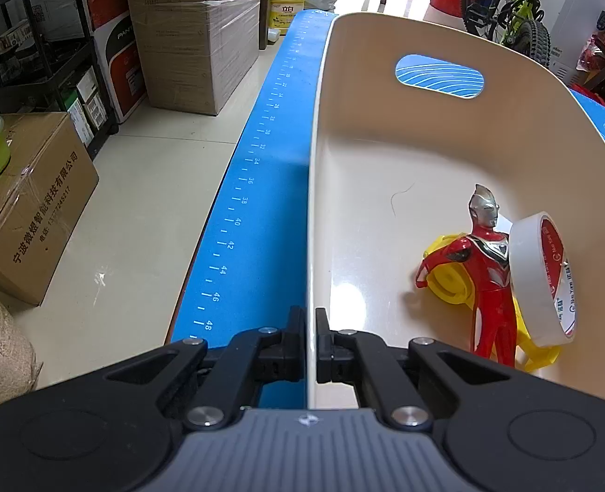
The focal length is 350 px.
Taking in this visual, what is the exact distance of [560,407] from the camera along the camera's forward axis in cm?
5.1

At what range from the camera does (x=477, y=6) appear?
2.575 ft

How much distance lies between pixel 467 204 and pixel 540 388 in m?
0.236

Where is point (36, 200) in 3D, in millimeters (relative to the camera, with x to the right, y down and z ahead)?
(-562, -90, 571)

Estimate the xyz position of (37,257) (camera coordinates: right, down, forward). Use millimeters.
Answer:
(-579, 31, 600)

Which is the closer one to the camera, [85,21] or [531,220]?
[531,220]

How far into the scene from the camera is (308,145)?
0.296 meters

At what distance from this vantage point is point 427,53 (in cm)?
23.0

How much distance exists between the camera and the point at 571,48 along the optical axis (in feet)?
3.176

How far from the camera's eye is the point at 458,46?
0.728 feet

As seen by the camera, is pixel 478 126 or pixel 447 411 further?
pixel 478 126

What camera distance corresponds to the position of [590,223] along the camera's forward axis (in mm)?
179

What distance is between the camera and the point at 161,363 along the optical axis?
0.080 meters

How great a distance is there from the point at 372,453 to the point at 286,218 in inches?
8.43

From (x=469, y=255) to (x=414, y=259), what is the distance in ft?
0.190

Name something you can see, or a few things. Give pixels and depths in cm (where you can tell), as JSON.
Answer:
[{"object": "wall stand stacked cardboard boxes", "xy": [197, 15], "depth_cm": 68.4}, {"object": "yellow jug", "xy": [288, 13]}, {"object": "black metal rack", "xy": [36, 43]}]

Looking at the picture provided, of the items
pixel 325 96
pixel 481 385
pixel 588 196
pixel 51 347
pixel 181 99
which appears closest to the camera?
pixel 481 385

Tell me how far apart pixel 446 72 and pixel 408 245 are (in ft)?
0.977
